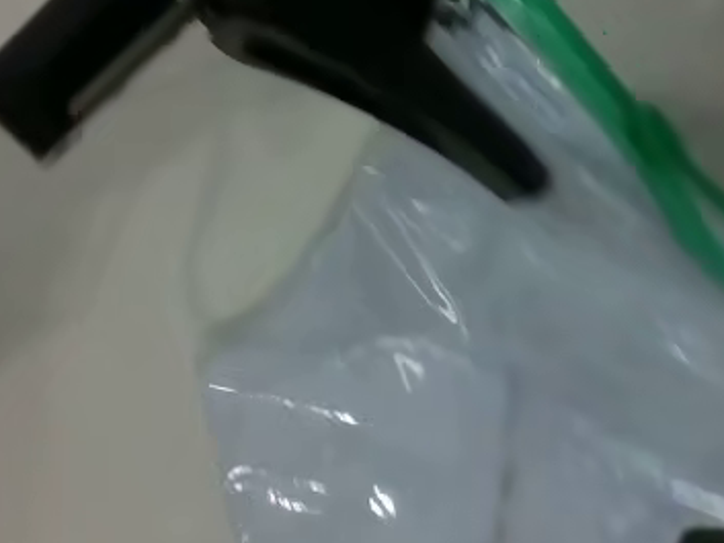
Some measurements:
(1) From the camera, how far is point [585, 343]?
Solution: Around 33.6cm.
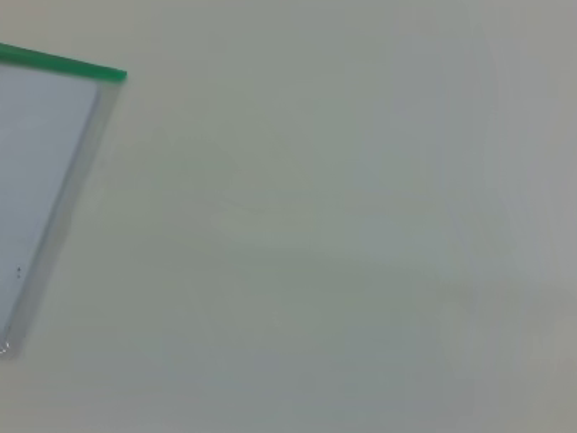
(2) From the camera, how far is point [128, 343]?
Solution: Around 50.3cm.
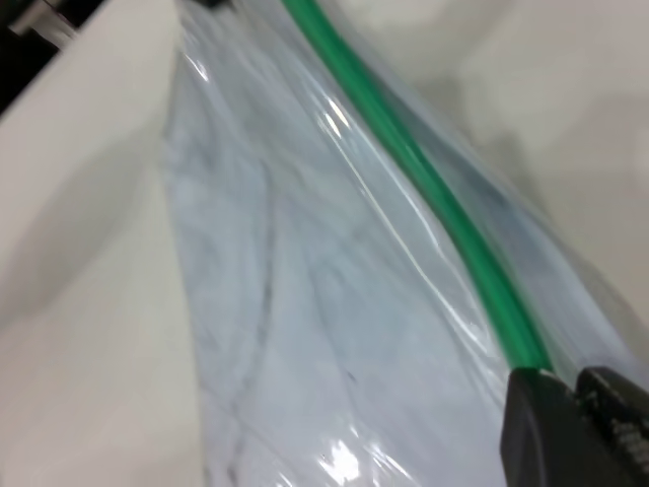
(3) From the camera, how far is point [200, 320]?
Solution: Around 32.8cm.
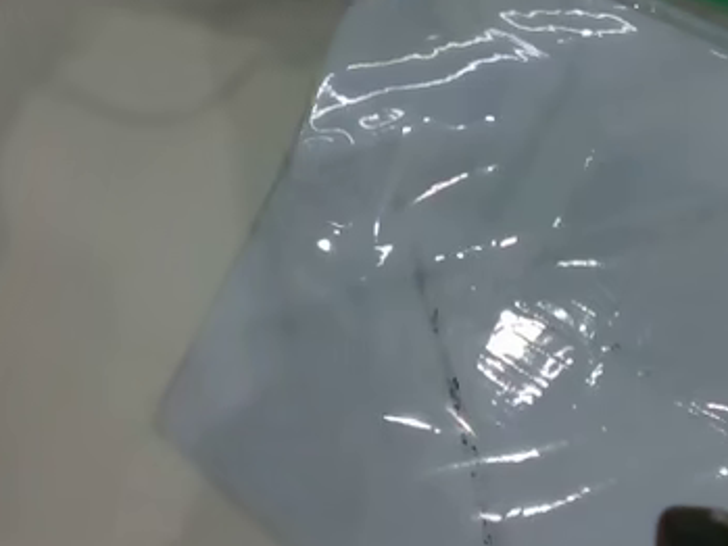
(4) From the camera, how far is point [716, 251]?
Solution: Around 37.2cm.
